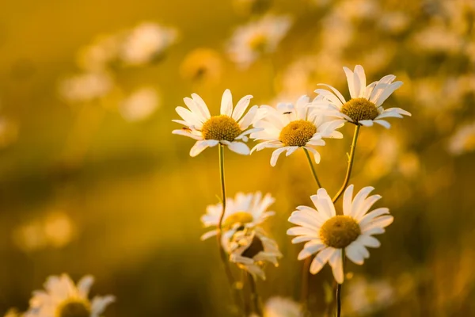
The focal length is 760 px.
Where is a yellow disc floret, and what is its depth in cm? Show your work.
Position in the image: (221, 128)
Opposite edges: (203, 128), (240, 128)
Span in pixels = 240 - 203 = 37 px
Physical span ≈ 1.6 cm
Distance = focal length × physical span / span in pixels = 760 × 1.6 / 37 = 32.9 cm
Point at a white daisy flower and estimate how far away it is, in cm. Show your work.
Position in the image: (339, 229)
Opposite edges: (292, 242), (388, 209)
Span in pixels = √((388 - 292)² + (242 - 209)²) = 102 px
Physical span ≈ 4.0 cm
Distance = focal length × physical span / span in pixels = 760 × 4.0 / 102 = 29.8 cm
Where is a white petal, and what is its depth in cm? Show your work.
Position in the image: (337, 265)
Opposite edges: (336, 249), (339, 283)
Span in pixels = √((339 - 336)² + (283 - 249)²) = 34 px
Physical span ≈ 1.3 cm
Distance = focal length × physical span / span in pixels = 760 × 1.3 / 34 = 29.1 cm
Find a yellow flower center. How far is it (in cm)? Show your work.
Position in the image: (340, 231)
Opposite edges: (320, 236), (359, 227)
Span in pixels = √((359 - 320)² + (236 - 227)²) = 40 px
Physical span ≈ 1.6 cm
Distance = focal length × physical span / span in pixels = 760 × 1.6 / 40 = 30.4 cm
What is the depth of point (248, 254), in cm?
32.1
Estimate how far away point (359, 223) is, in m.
0.308
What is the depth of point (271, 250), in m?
0.321
